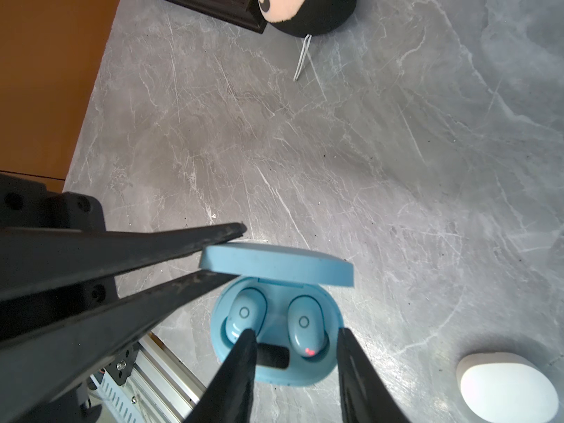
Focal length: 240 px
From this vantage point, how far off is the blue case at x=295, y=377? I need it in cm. 9.9 cm, roughly.
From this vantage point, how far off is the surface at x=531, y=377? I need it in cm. 16.7 cm, roughly.
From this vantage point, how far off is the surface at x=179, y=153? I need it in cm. 37.7 cm, roughly.
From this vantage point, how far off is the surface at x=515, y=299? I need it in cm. 18.9 cm, roughly.
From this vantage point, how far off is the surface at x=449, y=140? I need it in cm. 21.5 cm, roughly.
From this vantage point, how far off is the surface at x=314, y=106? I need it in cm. 27.9 cm, roughly.
